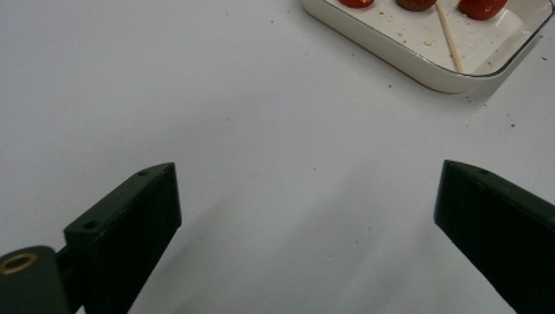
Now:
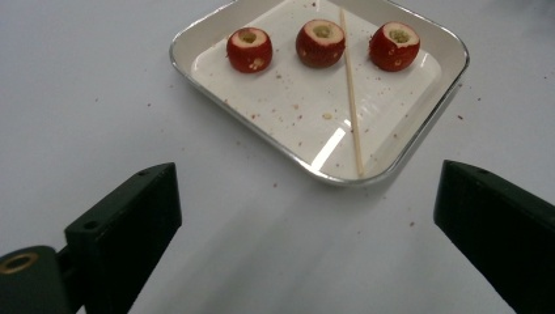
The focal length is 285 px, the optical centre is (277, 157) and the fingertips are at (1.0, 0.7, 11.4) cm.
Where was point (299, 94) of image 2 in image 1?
[400, 27]
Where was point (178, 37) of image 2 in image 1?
out of view
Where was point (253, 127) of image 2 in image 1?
[368, 41]
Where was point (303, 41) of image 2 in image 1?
out of view
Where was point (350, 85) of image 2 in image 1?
[444, 24]
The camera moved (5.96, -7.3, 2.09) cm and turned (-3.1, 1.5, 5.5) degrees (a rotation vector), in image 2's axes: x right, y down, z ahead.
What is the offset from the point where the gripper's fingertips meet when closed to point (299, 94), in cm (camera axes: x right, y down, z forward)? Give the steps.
In image 1: (400, 27)
Lens distortion: small
Without the rotation = (400, 27) rotated by (3.1, -1.5, -5.5) degrees = (381, -2)
Shift in y = -2 - 94 = -96 px
Pixels from centre = -2 - 157 = -159 px
Depth = (focal length · move down - pixels from centre · move ahead) / shift = (285 · (-7.3) - (-159) · 2.09) / (-96) = (-2080.5 - (-332.31)) / (-96) = -1748.19 / (-96) = 18.2 cm
Right of the camera = (x - centre x) · depth / focal length = (299 - 277) · 18.2 / 285 = 1.4 cm
Down from the camera = (y - centre y) · depth / focal length = (94 - 157) · 18.2 / 285 = -4.0 cm
From the fingertips = (right, down, depth) - fingertips = (1.4, -4.0, 18.2) - (1.0, 0.7, 11.4) = (0.4, -4.7, 6.8) cm
Is that point where the fingertips would close? no
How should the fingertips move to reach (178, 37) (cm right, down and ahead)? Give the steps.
In image 1: out of view, so can't triangulate
Estimated depth ≈ 17.5 cm
Right of the camera = (x - centre x) · depth / focal length = (178 - 277) · 17.5 / 285 = -6.1 cm
Down from the camera = (y - centre y) · depth / focal length = (37 - 157) · 17.5 / 285 = -7.4 cm
From the fingertips = (right, down, depth) - fingertips = (-6.1, -7.4, 17.5) - (1.0, 0.7, 11.4) = (-7.1, -8.1, 6.1) cm
Is that point where the fingertips would close? no
